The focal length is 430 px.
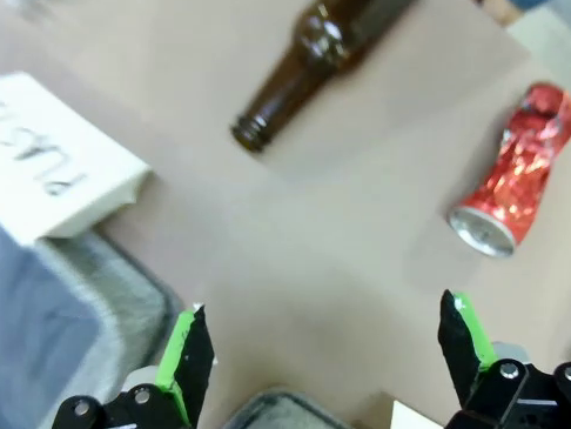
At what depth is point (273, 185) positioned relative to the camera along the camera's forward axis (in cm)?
28.4

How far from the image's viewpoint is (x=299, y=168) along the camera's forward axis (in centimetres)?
28.6

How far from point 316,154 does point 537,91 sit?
0.599 ft

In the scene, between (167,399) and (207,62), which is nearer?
(167,399)

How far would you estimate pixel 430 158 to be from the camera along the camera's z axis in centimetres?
29.1

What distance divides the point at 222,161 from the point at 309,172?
0.059 meters

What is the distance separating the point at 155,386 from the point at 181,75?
241 mm

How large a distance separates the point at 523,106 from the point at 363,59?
130mm

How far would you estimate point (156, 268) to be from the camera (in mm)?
274

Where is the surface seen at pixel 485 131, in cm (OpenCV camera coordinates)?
(15.1, -6.4, 29.5)

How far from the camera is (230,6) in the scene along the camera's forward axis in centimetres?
29.6

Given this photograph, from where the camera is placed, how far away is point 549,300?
28.3cm

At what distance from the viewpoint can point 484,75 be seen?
11.83 inches

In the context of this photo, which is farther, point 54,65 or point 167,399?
point 54,65

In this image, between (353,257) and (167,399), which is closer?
(167,399)

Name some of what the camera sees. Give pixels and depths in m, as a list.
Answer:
- red can [516, 169]: 0.268 m

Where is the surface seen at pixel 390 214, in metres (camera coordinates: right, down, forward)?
(0.072, 0.000, 0.285)

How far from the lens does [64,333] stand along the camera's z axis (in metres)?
0.263
